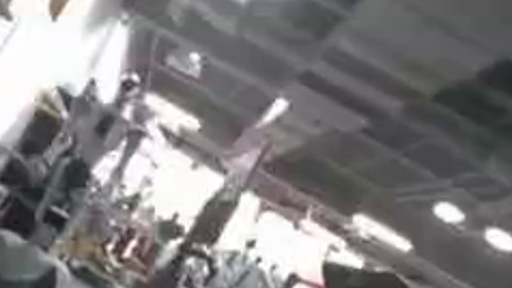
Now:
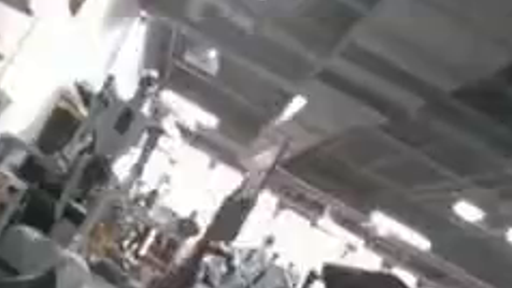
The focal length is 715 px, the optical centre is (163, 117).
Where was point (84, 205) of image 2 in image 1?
[66, 209]
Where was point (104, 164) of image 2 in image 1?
[84, 168]
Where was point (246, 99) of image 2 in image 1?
[228, 102]
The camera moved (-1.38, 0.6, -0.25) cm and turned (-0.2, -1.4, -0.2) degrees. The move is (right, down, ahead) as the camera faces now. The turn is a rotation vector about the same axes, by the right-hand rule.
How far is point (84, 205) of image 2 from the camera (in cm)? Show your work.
Match in image 1: (66, 209)
Lens distortion: small
With the camera's turn undone = (66, 209) rotated by (0.2, 1.4, 0.2) degrees = (83, 206)
Shift in x = 83 - 84 = -1 px, too small to triangulate
Depth by eye ≈ 554.7 cm
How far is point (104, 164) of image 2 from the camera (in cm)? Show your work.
Match in image 1: (84, 168)
Lens distortion: small
With the camera's turn undone = (84, 168) rotated by (0.2, 1.4, 0.2) degrees = (101, 165)
Shift in x = 101 - 104 = -3 px, too small to triangulate
Depth by eye ≈ 536.7 cm
